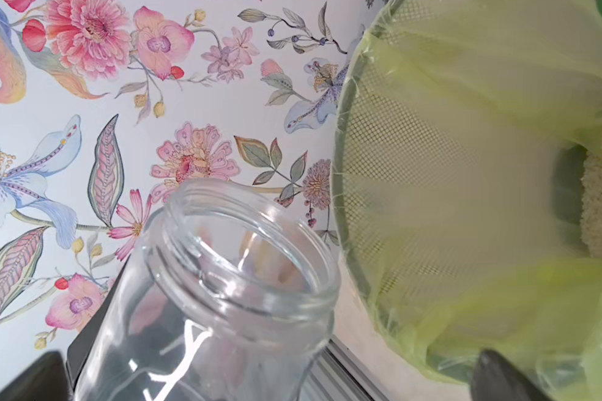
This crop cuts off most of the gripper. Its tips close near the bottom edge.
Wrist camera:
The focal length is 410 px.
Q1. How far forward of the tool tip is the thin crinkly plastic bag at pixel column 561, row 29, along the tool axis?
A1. 8.2 inches ahead.

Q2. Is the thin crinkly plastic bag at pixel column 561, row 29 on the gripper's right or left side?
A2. Right for the thin crinkly plastic bag at pixel column 561, row 29.

